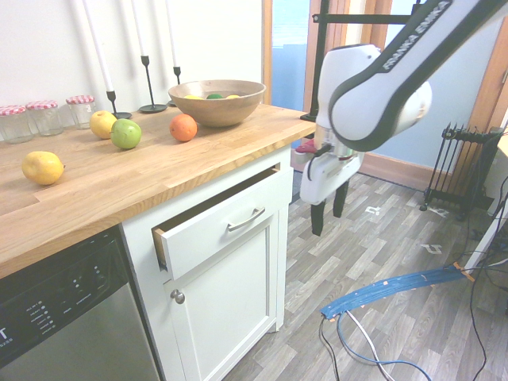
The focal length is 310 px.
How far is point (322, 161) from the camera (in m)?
0.534
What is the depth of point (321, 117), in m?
0.549
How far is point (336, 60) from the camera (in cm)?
49.1
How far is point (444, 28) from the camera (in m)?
0.330
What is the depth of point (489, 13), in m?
0.312
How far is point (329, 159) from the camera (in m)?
0.543
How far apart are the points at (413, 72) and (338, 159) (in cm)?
22.6
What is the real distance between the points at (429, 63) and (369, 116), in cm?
8.3
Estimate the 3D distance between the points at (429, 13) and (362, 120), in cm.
13.0
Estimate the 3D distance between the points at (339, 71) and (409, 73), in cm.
15.0
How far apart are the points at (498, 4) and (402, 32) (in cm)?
8.7
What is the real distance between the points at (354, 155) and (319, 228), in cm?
16.3
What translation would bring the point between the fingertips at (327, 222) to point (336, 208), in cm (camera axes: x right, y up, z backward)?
2.3, 3.0, -1.6
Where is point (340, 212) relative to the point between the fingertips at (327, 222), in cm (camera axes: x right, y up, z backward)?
3.3, 2.1, -1.4
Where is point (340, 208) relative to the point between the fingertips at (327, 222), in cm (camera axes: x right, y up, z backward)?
3.1, 3.0, -0.8
